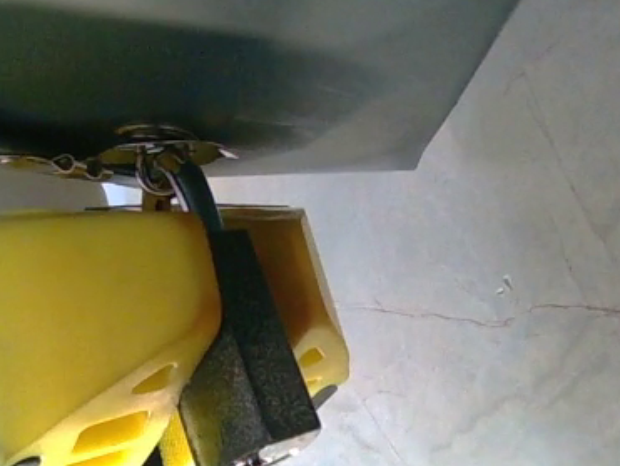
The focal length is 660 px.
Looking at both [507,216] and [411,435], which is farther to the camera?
[411,435]

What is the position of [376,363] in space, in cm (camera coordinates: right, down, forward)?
(2.3, 4.5, 22.4)

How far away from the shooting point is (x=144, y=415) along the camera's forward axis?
0.295ft

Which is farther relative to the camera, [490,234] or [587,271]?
[490,234]

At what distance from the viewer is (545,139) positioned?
14.8 centimetres

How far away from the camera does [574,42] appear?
0.456 ft

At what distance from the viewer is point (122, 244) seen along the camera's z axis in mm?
84

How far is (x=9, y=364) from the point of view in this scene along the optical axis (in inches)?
3.03

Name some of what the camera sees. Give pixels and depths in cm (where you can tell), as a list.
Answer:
- tin (172,2)
- padlock (251,361): 8.4 cm

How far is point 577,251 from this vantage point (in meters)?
0.14

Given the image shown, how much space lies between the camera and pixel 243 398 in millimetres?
85

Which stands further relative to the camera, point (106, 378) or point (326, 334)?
point (326, 334)

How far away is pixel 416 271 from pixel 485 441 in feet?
0.17

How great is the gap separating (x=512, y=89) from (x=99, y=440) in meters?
0.12

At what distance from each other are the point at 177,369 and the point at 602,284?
0.09 metres

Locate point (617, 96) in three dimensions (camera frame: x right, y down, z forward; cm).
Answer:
(5.9, -2.6, 13.0)

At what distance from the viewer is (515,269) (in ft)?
0.52

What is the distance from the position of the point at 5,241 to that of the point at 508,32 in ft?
0.40
